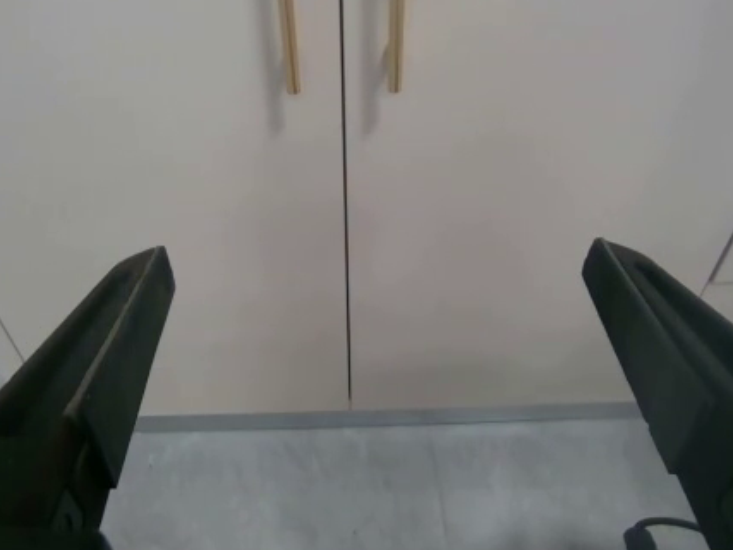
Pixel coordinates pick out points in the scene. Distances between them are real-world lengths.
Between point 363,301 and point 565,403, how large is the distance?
13.05 inches

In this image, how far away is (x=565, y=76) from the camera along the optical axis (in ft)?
1.50

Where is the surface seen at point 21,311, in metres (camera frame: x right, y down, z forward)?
(-0.372, 0.040, 0.571)

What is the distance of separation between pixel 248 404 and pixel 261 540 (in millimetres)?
173

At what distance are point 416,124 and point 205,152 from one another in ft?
0.60

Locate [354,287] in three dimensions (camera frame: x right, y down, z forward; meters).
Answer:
(-0.014, 0.014, 0.583)

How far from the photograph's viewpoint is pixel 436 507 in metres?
0.73

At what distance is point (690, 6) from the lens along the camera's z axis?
42.9 cm

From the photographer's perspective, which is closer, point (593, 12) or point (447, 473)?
point (593, 12)

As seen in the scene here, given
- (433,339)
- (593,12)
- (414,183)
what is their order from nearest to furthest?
1. (593,12)
2. (414,183)
3. (433,339)

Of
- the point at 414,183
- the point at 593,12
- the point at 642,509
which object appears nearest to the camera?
the point at 593,12

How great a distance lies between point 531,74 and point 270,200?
24.5 centimetres

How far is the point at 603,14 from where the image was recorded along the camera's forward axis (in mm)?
427

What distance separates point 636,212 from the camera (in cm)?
54.9

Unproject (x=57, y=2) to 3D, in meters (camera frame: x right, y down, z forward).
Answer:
(-0.224, -0.197, 0.389)

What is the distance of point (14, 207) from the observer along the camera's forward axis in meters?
0.49

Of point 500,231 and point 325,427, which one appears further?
point 325,427

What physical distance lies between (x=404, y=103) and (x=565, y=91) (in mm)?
133

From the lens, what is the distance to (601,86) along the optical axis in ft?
1.52

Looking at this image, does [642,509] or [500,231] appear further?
[642,509]

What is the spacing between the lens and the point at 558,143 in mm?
495

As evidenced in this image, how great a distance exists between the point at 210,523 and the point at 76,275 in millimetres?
369

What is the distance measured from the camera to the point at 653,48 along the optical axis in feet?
1.47
